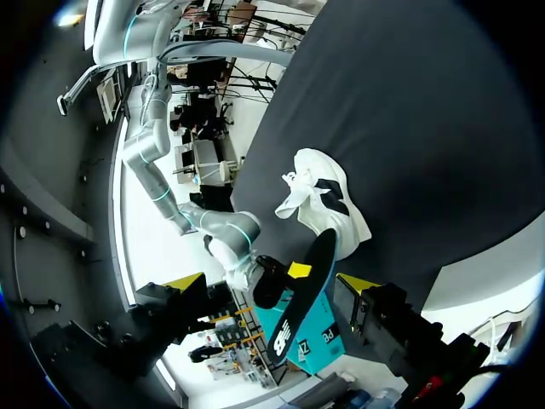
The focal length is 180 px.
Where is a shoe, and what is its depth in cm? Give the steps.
Location: (317, 183)
Edge pixels: (309, 228), (346, 177)
Size in pixels = sqrt((346 - 309)^2 + (228 - 177)^2) = 63 px
True size: about 14.5 cm
Depth = focal length * true size / size in pixels = 180 * 14.5 / 63 = 41.4 cm
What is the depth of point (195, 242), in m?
3.110
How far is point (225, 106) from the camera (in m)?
3.297
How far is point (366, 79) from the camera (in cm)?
26.3
